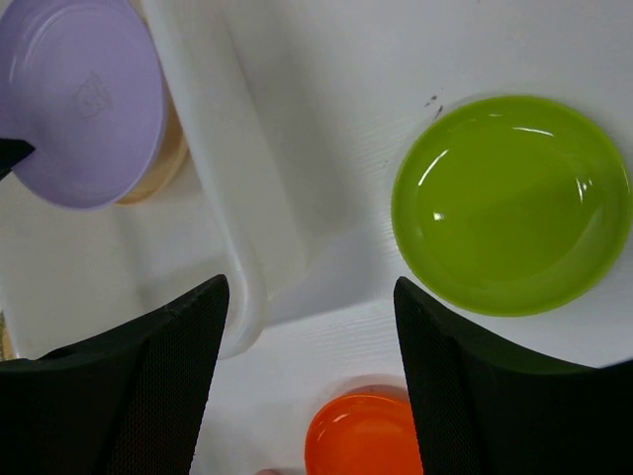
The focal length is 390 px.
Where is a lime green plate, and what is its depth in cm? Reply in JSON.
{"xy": [509, 203], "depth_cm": 27.3}
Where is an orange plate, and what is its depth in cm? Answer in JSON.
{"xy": [361, 435], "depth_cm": 34.1}
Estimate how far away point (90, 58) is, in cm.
34.7
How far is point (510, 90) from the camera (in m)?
0.271
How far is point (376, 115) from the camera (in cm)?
31.8
